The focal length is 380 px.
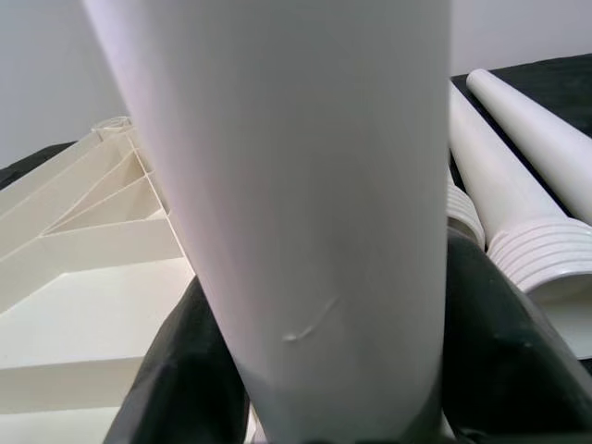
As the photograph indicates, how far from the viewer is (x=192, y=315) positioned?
6.4cm

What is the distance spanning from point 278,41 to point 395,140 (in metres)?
0.022

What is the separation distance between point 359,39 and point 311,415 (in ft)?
0.184

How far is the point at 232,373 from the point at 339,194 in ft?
0.112

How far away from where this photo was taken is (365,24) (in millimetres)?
45

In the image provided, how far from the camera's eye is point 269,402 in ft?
0.203

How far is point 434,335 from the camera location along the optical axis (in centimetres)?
5.8

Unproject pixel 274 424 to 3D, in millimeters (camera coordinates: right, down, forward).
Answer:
(-4, 36, 64)

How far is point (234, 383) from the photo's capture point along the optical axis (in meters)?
0.062

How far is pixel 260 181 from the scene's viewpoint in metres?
0.055

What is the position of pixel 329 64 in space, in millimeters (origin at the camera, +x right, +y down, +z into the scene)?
(4, -19, 47)

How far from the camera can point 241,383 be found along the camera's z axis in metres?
0.063

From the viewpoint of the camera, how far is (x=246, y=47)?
4.4 cm

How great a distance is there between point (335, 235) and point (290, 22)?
1.19 inches

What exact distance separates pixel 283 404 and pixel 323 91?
0.049 meters

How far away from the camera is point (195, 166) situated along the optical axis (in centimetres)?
5.6

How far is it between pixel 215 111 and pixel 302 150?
0.043 ft

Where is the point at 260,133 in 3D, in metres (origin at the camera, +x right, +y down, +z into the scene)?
(-0.005, -0.012, 0.052)
